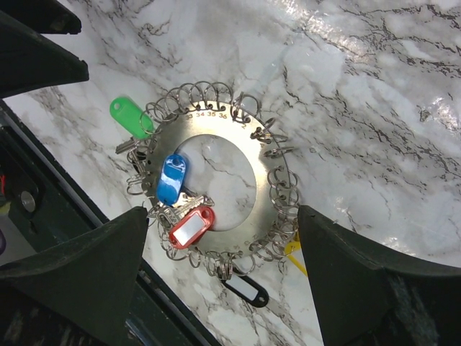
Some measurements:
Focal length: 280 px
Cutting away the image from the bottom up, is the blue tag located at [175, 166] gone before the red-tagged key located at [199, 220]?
no
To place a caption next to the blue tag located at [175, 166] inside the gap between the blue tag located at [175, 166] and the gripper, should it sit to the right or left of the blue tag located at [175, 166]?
right
